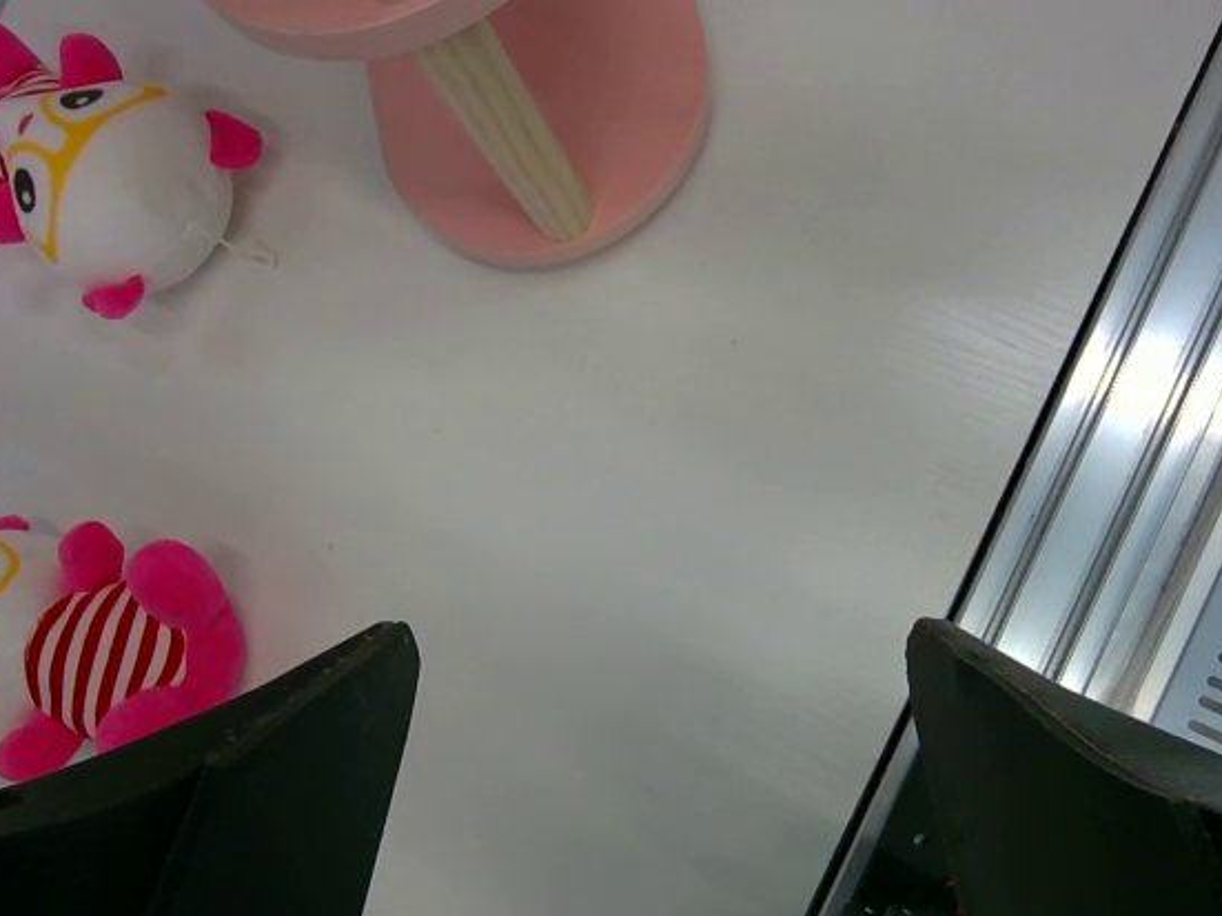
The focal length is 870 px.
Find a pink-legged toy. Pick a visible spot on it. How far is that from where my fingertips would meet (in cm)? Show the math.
Where the fingertips would meet: pixel (658, 645), depth ~ 14.9 cm
Pink-legged toy: pixel (72, 642), depth ~ 41.6 cm
Ahead = object depth - fingertip depth = 41.6 - 14.9 = 26.7 cm
Right of the fingertips ~ -28.3 cm
Down from the fingertips ~ 3.3 cm
Distance = sqrt(ahead**2 + right**2 + down**2) = sqrt(26.7**2 + (-28.3)**2 + 3.3**2) = 39.0 cm
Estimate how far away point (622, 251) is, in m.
0.444
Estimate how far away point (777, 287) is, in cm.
42.4
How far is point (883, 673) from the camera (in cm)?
39.4
